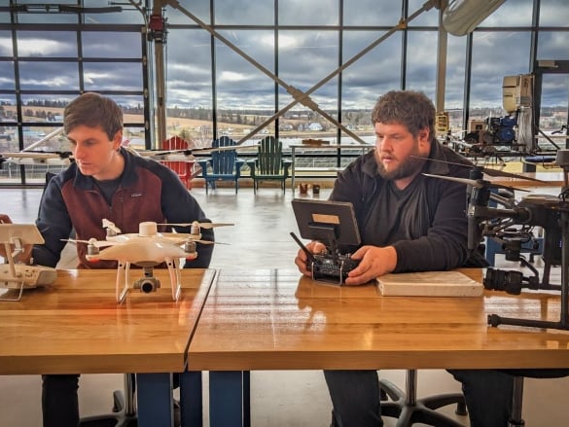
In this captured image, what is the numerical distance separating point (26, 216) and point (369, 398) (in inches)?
263

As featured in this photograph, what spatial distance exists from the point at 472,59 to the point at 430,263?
9620mm

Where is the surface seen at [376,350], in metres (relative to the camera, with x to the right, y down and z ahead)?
(0.20, 0.29, 1.21)

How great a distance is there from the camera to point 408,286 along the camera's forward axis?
1.62 meters

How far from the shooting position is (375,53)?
1068cm

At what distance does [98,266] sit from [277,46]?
9134mm

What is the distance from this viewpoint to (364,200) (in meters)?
2.19

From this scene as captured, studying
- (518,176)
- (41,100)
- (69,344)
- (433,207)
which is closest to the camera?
(69,344)

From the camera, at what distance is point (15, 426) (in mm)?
2264

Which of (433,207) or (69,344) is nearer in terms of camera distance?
(69,344)

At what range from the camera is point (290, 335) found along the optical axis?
1302mm

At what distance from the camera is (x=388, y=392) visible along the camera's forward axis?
2.37 meters

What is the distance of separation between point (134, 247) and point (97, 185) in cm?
73

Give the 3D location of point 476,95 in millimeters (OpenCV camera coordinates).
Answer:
(3581, -2199, 10628)

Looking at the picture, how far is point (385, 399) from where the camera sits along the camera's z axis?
2433 millimetres

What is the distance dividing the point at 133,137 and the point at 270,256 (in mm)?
6178

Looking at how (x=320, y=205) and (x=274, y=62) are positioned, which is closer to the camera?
(x=320, y=205)

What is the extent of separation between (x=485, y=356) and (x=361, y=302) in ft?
1.32

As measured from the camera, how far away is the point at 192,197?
2.28m

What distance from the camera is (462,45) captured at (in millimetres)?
10508

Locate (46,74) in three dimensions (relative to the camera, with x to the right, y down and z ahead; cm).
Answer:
(-428, -250, 1033)

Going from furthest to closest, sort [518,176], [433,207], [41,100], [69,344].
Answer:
[41,100]
[433,207]
[518,176]
[69,344]

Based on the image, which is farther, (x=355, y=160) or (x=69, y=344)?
(x=355, y=160)
